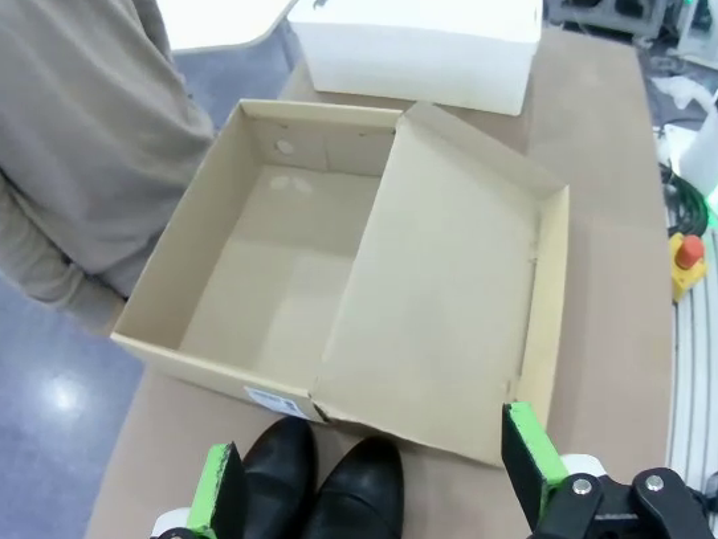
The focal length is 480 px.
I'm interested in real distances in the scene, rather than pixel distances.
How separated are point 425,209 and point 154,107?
0.351 meters

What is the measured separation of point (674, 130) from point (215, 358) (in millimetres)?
897

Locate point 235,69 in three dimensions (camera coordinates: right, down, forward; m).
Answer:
(-0.635, -1.050, 2.295)

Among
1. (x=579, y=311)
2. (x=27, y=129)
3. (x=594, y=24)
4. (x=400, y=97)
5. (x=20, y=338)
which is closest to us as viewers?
(x=27, y=129)

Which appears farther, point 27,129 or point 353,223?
point 353,223

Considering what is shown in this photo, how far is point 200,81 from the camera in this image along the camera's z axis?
2.290 metres

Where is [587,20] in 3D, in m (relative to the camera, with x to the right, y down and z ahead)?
(1.248, -1.374, 2.172)

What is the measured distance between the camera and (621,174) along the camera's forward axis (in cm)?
60.8

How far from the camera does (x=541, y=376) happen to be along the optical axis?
1.476ft

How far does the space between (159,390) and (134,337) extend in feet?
0.317

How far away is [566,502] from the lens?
7.9cm

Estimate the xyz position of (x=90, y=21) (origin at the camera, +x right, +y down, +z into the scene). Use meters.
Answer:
(-0.291, -0.279, 0.421)

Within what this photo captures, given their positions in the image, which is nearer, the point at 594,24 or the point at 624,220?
the point at 624,220

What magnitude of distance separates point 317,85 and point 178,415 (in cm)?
55.0

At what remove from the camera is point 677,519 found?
0.222ft

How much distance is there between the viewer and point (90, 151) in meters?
0.470

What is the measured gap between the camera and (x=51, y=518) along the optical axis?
3.940ft

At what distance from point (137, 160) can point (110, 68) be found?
12.2 centimetres

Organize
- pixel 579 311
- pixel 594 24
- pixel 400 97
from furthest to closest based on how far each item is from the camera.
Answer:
pixel 594 24 > pixel 400 97 > pixel 579 311

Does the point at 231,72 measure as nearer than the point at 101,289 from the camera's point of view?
No

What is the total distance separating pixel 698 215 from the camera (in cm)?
66.6

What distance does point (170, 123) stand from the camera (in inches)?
22.23

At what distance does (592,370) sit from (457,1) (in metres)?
0.645
